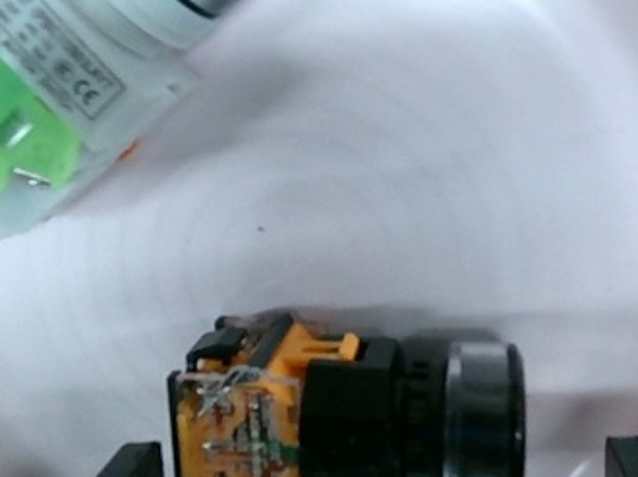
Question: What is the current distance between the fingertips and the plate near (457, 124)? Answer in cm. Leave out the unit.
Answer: 7.4

